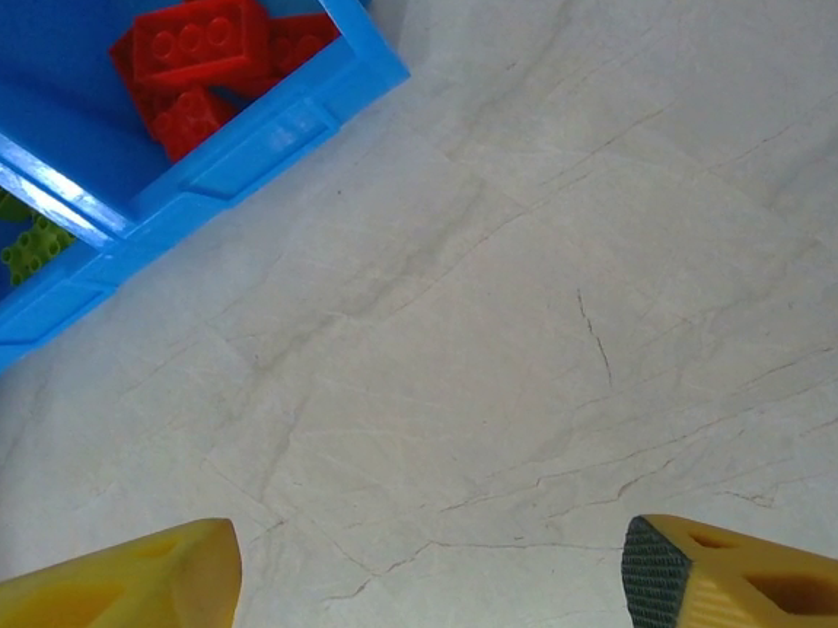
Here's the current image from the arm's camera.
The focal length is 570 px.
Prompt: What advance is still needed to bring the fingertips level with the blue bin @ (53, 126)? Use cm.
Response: 19.2

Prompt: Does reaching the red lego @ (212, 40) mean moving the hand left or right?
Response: left

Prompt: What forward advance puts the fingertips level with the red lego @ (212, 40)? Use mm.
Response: 225

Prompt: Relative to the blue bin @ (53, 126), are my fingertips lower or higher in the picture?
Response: lower

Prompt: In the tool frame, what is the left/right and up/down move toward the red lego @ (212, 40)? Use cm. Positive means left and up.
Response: [9.9, 7.8]

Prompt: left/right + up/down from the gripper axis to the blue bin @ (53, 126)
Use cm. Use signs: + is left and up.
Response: [16.3, 4.4]

